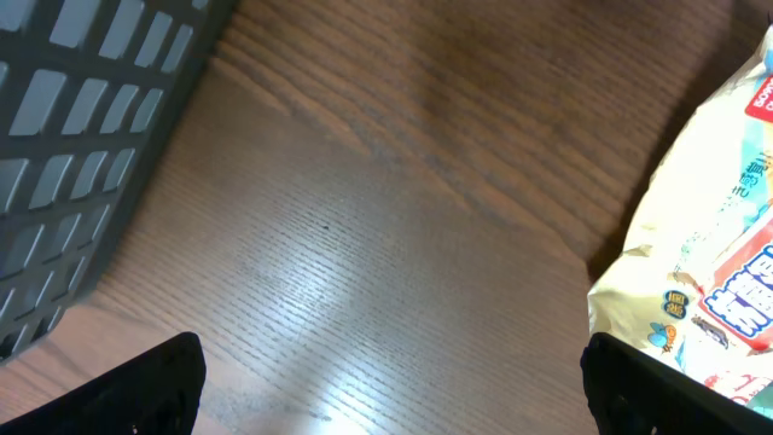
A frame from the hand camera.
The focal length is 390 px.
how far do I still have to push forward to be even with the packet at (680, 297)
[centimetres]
11.1 centimetres

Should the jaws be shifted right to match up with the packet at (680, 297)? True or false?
true

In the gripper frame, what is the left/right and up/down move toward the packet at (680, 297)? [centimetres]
right by 16.9 centimetres, down by 6.7 centimetres

